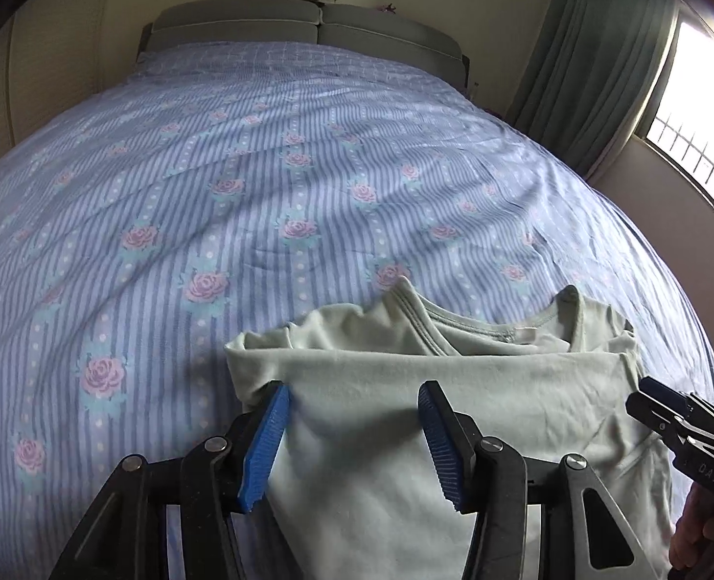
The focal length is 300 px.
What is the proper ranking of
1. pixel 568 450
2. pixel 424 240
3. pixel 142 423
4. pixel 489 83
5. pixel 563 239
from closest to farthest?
pixel 142 423, pixel 568 450, pixel 424 240, pixel 563 239, pixel 489 83

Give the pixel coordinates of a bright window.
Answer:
(700, 101)

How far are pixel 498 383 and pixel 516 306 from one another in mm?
74

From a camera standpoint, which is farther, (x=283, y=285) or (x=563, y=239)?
(x=563, y=239)

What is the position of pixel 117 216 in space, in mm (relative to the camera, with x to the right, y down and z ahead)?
(-158, -53, 149)

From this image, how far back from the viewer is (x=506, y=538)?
0.123ft

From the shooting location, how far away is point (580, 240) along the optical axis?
0.314 metres

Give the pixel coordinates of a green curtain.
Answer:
[592,53]

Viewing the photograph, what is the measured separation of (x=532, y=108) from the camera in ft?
5.342

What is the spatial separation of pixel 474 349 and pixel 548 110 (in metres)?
2.228

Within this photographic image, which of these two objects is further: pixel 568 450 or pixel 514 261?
pixel 514 261

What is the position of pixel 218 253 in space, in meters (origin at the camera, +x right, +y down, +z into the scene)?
(-0.075, -0.021, 0.152)

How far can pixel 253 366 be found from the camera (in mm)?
110

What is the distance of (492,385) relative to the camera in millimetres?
134

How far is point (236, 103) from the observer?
13.56 inches

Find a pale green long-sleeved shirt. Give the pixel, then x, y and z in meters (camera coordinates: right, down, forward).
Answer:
[455, 370], at (0.047, 0.038, 0.134)

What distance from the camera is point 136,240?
0.466 ft

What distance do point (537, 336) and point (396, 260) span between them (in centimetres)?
10.7

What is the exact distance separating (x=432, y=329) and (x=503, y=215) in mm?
183

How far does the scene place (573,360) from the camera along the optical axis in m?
0.156
